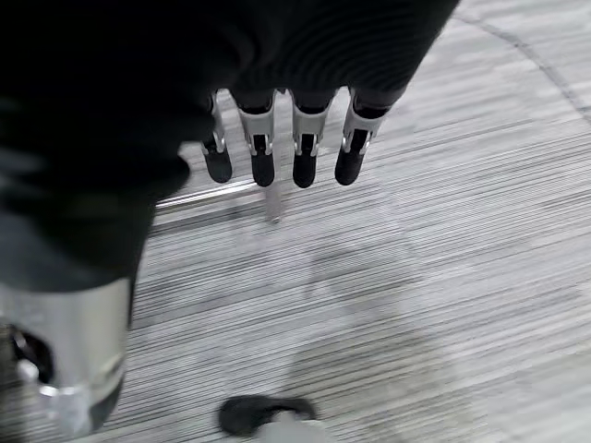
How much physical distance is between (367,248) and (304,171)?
404 mm

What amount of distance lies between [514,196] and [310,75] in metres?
0.746

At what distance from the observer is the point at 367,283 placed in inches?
22.73

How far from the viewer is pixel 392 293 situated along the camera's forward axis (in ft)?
1.869

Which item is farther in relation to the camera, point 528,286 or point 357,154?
point 528,286

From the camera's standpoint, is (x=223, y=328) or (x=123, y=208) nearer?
(x=123, y=208)

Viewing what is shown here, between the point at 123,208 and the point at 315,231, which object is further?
the point at 315,231

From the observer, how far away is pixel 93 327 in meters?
0.063

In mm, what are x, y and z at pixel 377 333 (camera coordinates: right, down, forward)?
(179, 184, 547)

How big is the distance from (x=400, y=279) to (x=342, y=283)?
0.115m

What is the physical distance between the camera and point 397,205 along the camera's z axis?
0.631 metres

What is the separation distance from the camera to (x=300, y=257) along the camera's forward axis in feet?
1.963

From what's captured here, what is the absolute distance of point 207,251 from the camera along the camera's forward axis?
0.604 meters

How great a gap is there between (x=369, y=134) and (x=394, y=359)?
50.0 cm

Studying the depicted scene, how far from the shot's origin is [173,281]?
0.585 meters

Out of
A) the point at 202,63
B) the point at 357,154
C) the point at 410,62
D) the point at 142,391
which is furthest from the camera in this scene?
the point at 142,391

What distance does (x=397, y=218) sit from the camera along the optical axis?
621 millimetres

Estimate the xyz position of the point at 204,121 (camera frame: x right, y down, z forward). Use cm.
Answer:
(-1.6, -2.4, 6.2)

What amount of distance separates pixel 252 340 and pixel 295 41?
54.1cm

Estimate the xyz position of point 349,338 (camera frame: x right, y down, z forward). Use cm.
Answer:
(12.7, 19.2, 54.5)

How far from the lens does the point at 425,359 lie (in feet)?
1.744

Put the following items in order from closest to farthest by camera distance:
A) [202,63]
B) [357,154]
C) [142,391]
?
1. [202,63]
2. [357,154]
3. [142,391]

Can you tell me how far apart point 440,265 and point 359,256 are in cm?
15.9
